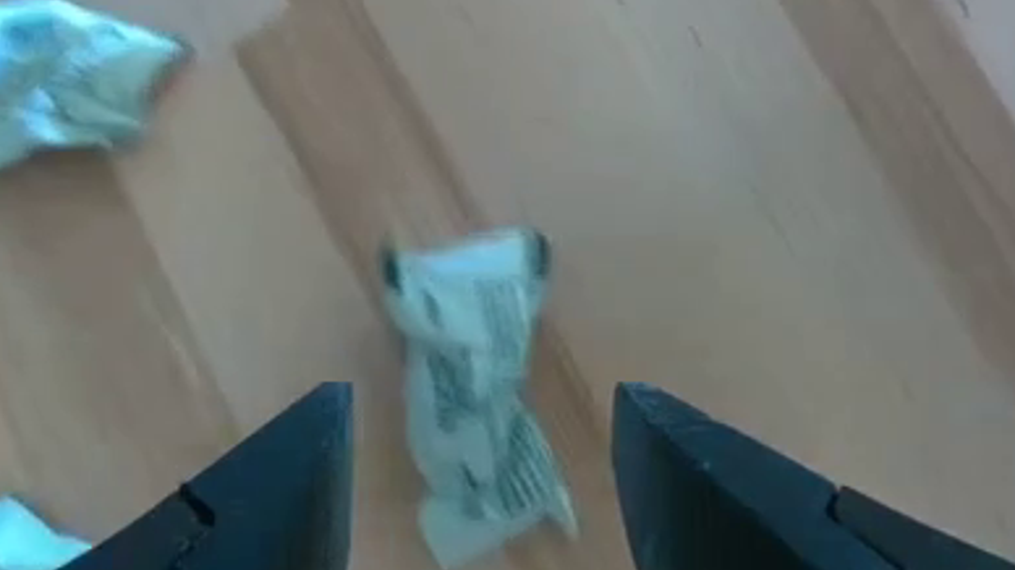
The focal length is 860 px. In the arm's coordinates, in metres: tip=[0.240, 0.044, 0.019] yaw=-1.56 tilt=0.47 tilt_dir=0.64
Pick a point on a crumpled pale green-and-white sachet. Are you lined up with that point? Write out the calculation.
Crumpled pale green-and-white sachet: pixel (474, 427)
Going straight down, the gripper lands at: (532, 406)
Gap right in the picture: about -0.009 m
Gap up in the picture: about -0.003 m
Picture right, in the arm's axes = (cos(yaw), sin(yaw)) = (cos(-1.56), sin(-1.56)) = (0.011, -1.000)
Picture up, in the arm's axes = (-sin(yaw), cos(yaw)) = (1.000, 0.011)
Move = gap right * picture right + gap up * picture up = -0.009 * (0.011, -1.000) + (-0.003) * (1.000, 0.011) = (-0.003, 0.009) m
Goal = tip + move = (0.240, 0.044) + (-0.003, 0.009) = (0.237, 0.053) m
Length of the move = sqrt((-0.003)^2 + 0.009^2) = 0.009 m
Lined up (within 0.02 m)? 0.009 < 0.02, so yes
